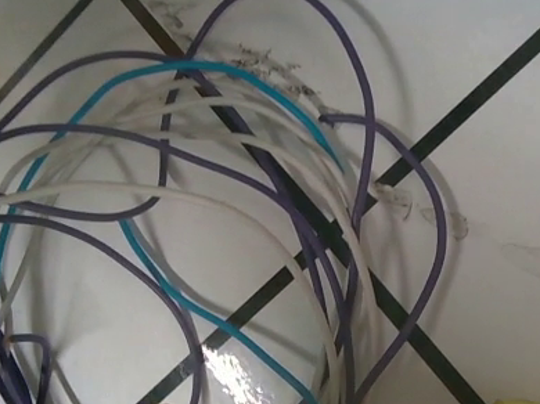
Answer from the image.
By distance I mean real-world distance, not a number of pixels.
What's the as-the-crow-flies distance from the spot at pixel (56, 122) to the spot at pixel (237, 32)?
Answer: The distance from the spot at pixel (56, 122) to the spot at pixel (237, 32) is 2.3 inches.
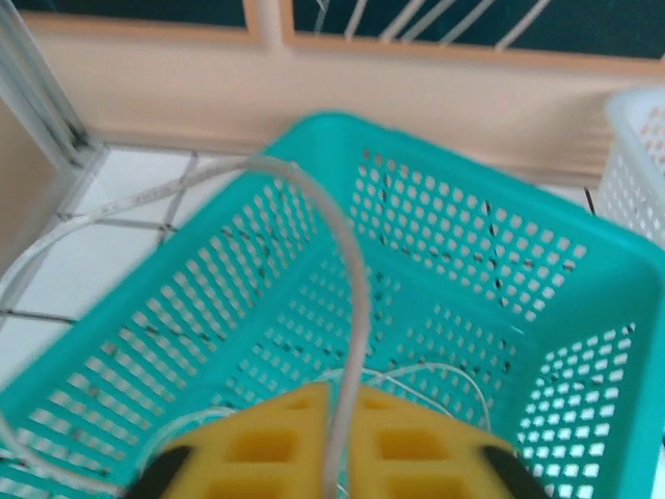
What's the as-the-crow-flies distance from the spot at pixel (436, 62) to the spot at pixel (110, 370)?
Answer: The distance from the spot at pixel (436, 62) to the spot at pixel (110, 370) is 13.7 inches.
